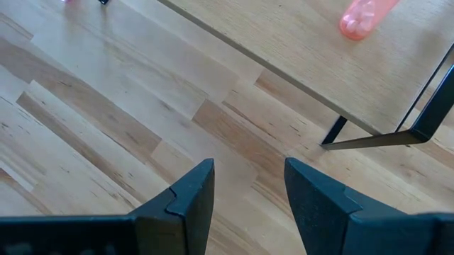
lateral correction for the pink bottle at x=366, y=11: Right: 8.1 centimetres.
the pink bottle at x=366, y=11 distance from viewpoint: 15.4 centimetres.
wrist frame vert delta from the gripper axis to the pink bottle at x=366, y=11: Up: 7.5 centimetres.
